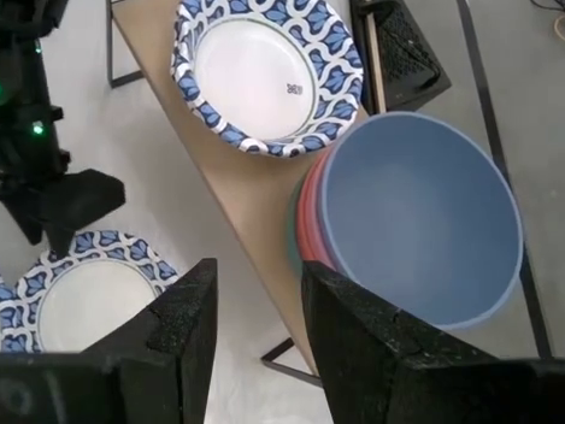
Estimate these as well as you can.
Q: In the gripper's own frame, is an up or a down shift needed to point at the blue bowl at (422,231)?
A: down
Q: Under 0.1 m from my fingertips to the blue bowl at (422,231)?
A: no
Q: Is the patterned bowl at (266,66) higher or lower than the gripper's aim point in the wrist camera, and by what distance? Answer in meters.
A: 0.053 up
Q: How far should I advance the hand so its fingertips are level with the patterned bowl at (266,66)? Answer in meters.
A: 0.316
